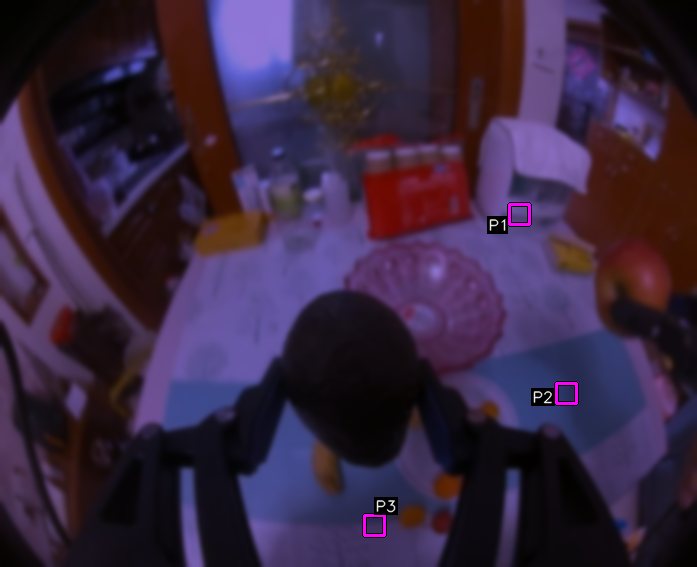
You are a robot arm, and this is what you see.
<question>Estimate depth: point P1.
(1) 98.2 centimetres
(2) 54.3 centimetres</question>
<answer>2</answer>
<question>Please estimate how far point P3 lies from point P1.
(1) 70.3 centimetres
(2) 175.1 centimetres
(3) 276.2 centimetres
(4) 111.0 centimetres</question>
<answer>1</answer>
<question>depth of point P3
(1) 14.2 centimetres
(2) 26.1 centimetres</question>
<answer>2</answer>
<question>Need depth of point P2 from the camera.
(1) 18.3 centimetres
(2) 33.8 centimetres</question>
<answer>2</answer>
